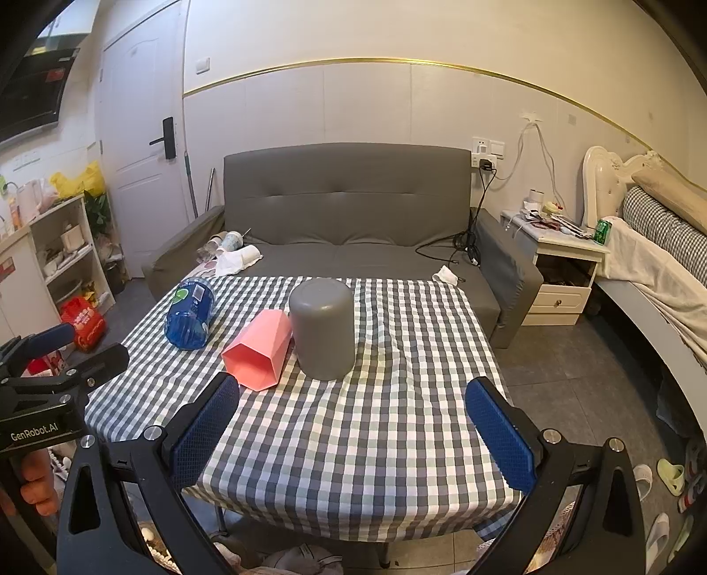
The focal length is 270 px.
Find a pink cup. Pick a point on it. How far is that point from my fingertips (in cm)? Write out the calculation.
Where the fingertips would meet: at (355, 371), depth ≈ 12.9 cm
Pink cup: at (259, 350), depth ≈ 27.0 cm
Forward = object depth − fingertip depth = 27.0 − 12.9 = 14.1 cm
Right of the fingertips ≈ -9.9 cm
Down from the fingertips ≈ 2.0 cm
Straight-line distance = √(forward² + right² + down²) = √(14.1² + (-9.9)² + 2.0²) = 17.3 cm
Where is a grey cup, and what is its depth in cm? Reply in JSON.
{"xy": [325, 327], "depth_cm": 26.8}
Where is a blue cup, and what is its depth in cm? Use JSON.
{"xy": [190, 312], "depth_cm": 31.9}
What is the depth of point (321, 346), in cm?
28.0
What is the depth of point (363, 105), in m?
1.02
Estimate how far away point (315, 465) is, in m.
0.21
